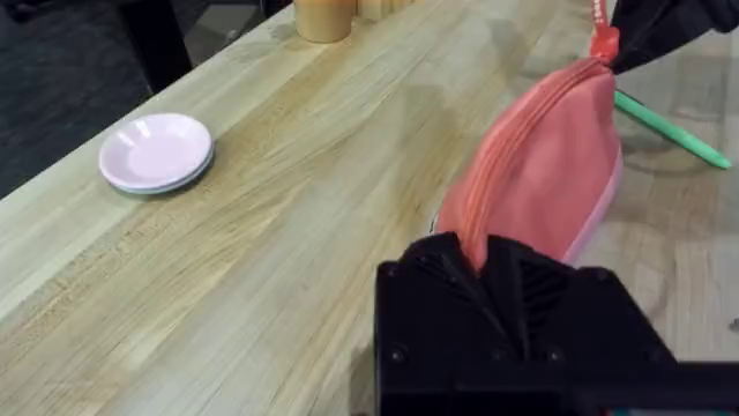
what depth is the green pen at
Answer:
35.4 centimeters
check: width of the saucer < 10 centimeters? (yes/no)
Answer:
yes
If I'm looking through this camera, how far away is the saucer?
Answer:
32.5 centimeters
